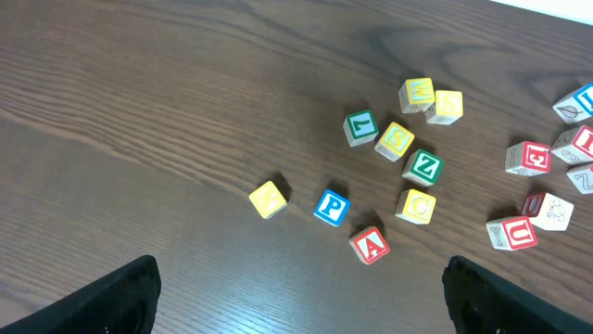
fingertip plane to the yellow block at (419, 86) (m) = 0.28
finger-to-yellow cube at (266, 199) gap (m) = 0.23
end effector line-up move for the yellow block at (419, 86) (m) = right 0.14, up 0.00
